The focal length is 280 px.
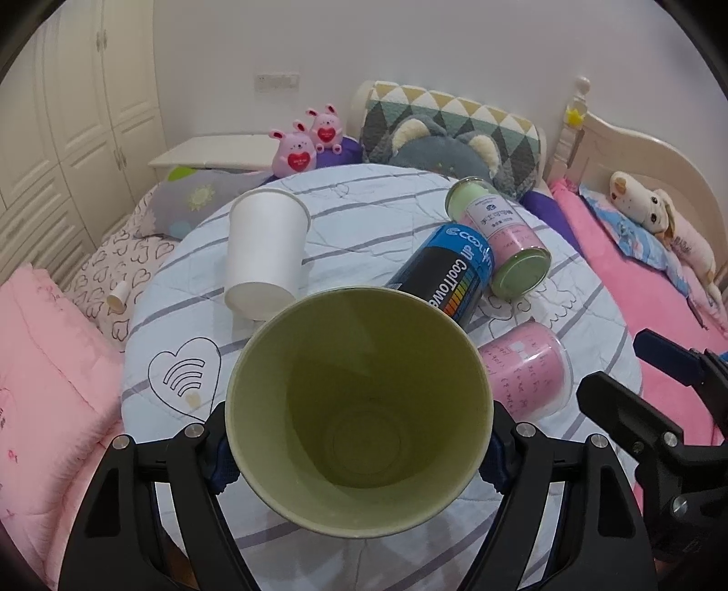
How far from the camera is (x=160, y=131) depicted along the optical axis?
122.9cm

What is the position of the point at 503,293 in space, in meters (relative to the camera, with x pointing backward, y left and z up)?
(-0.233, -0.133, 0.004)

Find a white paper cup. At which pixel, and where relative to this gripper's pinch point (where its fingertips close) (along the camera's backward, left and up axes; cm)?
[264, 255], offset (-4.9, 6.2, 6.4)

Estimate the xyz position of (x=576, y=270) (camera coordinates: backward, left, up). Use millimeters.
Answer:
(-287, -288, 38)

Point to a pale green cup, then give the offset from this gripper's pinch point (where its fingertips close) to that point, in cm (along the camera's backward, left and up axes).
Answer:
[360, 409], offset (-0.2, -0.1, -2.0)

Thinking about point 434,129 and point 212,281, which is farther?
point 434,129

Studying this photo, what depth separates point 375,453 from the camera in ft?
0.407

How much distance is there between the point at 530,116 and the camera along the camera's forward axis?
0.778m

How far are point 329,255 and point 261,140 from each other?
47.16 inches

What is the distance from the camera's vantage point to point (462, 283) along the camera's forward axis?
0.172 metres

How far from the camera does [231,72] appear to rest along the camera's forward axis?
3.119 feet

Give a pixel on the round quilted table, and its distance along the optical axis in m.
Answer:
(373, 218), 0.305 m

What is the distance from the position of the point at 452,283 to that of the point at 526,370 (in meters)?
0.070

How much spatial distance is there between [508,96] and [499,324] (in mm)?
1072

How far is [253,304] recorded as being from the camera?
18.5 centimetres

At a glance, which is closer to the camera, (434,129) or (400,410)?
(400,410)

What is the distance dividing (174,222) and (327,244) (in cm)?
91.0

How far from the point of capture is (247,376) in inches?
3.22

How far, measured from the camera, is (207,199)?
0.838 meters

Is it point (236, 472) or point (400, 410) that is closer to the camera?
point (236, 472)
